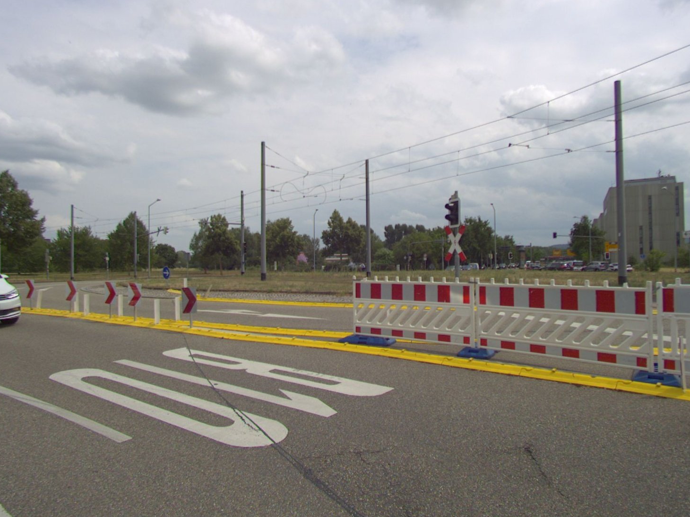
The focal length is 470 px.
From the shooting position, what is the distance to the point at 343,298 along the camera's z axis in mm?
14148

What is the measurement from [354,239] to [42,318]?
67568 mm

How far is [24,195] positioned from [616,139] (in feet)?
171

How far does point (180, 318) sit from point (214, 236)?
62416 mm

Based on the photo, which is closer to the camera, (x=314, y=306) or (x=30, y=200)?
(x=314, y=306)

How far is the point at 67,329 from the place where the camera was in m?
9.22

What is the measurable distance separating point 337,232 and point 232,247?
55.4 feet

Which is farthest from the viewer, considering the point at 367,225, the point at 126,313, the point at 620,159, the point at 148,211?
the point at 148,211

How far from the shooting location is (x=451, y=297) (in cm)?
728

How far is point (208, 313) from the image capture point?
1150 cm

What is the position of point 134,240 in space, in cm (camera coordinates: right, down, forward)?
(-2760, -227, 6061)

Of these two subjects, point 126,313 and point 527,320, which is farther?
point 126,313

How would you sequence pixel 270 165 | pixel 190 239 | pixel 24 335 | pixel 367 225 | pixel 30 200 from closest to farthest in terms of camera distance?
pixel 24 335, pixel 270 165, pixel 367 225, pixel 30 200, pixel 190 239

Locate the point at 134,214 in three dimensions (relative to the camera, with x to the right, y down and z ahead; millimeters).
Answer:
(-27690, -5697, 60654)

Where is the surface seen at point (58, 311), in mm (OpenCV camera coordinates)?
(-7482, 1354, 11994)

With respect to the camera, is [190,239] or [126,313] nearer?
[126,313]

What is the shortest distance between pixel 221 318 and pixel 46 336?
3405 millimetres

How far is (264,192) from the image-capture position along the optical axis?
29880 mm

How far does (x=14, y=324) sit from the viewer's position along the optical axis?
998 cm

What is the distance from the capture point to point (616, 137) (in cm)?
2062

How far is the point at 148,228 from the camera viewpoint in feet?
205

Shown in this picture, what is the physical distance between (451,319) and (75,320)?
8.40 m

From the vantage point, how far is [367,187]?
3515 cm
